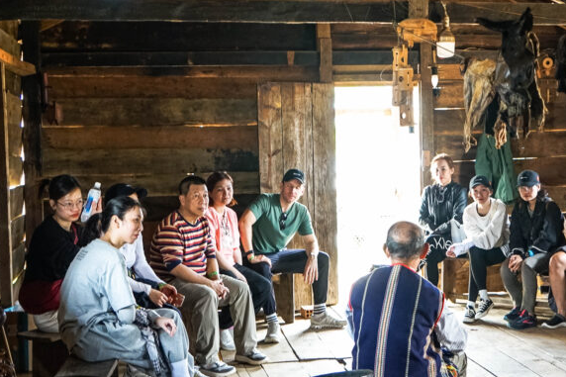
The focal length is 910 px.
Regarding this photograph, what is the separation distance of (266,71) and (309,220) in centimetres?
176

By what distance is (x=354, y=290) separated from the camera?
14.4ft

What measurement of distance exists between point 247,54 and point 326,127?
1.10 meters

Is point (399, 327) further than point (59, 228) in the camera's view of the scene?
No

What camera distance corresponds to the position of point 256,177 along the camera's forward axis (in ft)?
31.2

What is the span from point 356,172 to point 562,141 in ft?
16.9

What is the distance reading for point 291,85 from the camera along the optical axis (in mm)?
9463

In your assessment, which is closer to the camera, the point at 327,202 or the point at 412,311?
the point at 412,311

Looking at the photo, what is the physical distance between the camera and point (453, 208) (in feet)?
29.5

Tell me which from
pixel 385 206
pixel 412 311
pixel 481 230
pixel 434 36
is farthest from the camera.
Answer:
pixel 385 206

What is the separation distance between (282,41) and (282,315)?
2.81 m

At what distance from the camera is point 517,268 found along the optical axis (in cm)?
827

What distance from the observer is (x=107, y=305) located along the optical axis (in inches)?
216

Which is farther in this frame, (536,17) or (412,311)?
(536,17)

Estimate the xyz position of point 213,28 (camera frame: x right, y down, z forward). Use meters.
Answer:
(-0.71, -1.64, 9.36)

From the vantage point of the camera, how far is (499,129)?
22.4 feet

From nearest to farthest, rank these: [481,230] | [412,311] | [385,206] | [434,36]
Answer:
[412,311] → [434,36] → [481,230] → [385,206]

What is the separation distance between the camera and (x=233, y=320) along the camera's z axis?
24.2 feet

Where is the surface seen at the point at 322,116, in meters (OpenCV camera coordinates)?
(0.41, -0.76, 9.50)

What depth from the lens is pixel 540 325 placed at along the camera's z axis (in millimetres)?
8132

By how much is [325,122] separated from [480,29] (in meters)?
2.09

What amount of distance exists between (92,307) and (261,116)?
4329mm

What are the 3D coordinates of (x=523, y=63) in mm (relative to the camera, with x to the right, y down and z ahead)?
(1612, -832, 5909)
